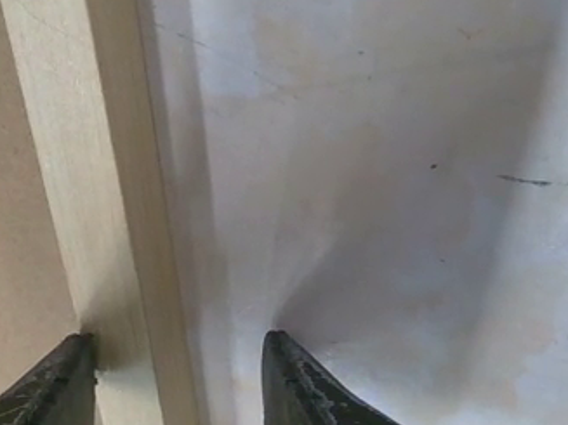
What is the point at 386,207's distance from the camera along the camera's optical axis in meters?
0.13

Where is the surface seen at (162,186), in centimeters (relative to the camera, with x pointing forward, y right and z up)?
(13.6, -2.2, 0.5)

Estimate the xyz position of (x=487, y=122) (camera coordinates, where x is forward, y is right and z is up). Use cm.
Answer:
(11.6, 3.0, 1.3)

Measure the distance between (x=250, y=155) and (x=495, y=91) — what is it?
0.04m

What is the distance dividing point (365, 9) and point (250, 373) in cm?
7.8

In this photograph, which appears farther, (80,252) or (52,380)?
(80,252)

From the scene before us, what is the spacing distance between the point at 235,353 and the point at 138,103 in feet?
0.18

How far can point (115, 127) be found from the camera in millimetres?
121

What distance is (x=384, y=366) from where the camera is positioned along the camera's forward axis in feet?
0.47

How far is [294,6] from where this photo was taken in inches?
4.49

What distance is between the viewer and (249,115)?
0.12 metres

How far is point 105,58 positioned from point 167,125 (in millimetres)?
19

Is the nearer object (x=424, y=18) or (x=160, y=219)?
(x=424, y=18)

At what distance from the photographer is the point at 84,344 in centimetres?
12.9

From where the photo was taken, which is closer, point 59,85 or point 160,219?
point 59,85

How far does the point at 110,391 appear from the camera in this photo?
0.496 feet

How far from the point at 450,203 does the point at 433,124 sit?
0.046 ft

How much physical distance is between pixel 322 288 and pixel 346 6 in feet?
0.17

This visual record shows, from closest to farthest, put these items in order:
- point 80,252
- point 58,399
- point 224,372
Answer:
point 58,399
point 80,252
point 224,372

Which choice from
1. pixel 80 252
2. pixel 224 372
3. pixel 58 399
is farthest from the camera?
pixel 224 372

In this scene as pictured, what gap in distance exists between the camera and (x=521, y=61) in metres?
0.11

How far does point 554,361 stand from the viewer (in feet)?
0.44

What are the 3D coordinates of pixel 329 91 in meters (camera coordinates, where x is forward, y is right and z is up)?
(0.119, 0.007, 0.019)
